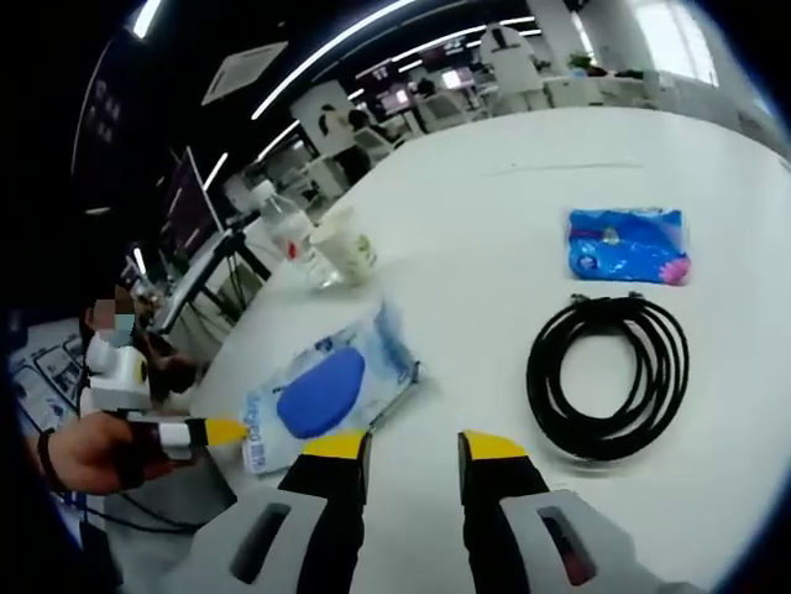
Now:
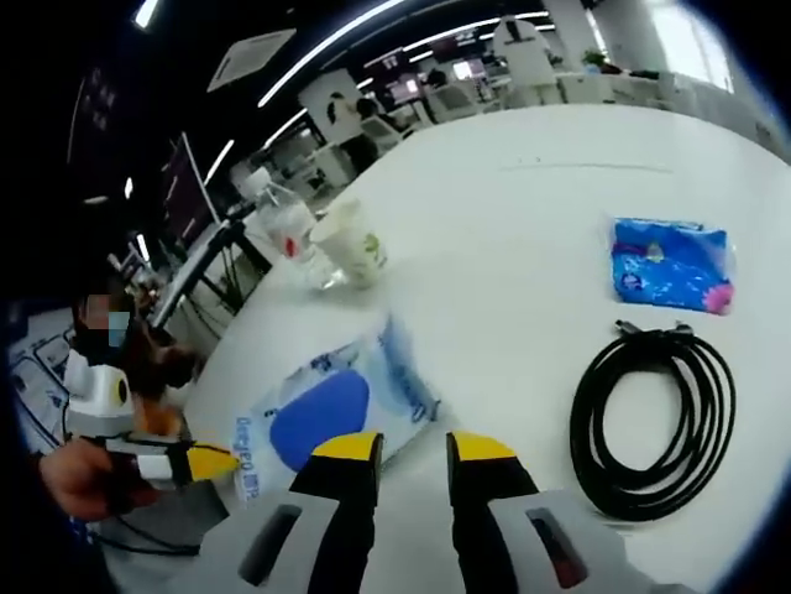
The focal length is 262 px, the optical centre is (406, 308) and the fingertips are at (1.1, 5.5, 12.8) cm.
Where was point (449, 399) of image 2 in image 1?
[430, 365]
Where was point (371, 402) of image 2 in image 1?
[366, 372]
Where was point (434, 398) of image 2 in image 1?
[415, 360]
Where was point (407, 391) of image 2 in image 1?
[395, 360]
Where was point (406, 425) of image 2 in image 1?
[392, 386]
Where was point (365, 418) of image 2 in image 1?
[360, 386]
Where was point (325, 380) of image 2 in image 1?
[326, 359]
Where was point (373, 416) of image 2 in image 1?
[367, 383]
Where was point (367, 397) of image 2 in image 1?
[363, 369]
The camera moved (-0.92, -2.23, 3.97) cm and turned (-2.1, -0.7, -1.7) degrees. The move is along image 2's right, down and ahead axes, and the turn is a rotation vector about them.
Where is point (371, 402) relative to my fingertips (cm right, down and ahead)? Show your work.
In image 1: (366, 372)
Lens distortion: too large to triangulate
Estimated depth ≈ 18.2 cm
Right of the camera ≈ -2.6 cm
Down from the camera ≈ 6.9 cm
Offset = (right, down, depth) - fingertips = (-2.6, 6.9, 18.2) - (1.1, 5.5, 12.8) = (-3.7, 1.4, 5.4) cm
Between the fingers? no
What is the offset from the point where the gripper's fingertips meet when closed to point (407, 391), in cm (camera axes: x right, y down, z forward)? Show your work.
In image 1: (395, 360)
Lens distortion: small
With the camera's turn undone = (395, 360) rotated by (2.1, 0.7, 1.7) degrees = (397, 350)
Shift in y = 350 - 391 = -41 px
Pixels from centre = 350 - 308 = 42 px
Depth = (focal length · move down - pixels from centre · move ahead) / shift = (262 · (-2.23) - 42 · 3.97) / (-41) = (-584.26 - 166.74) / (-41) = -751 / (-41) = 18.3 cm
Right of the camera ≈ 0.0 cm
Down from the camera ≈ 6.0 cm
Offset = (right, down, depth) - fingertips = (0.0, 6.0, 18.3) - (1.1, 5.5, 12.8) = (-1.1, 0.5, 5.5) cm
Between the fingers? no
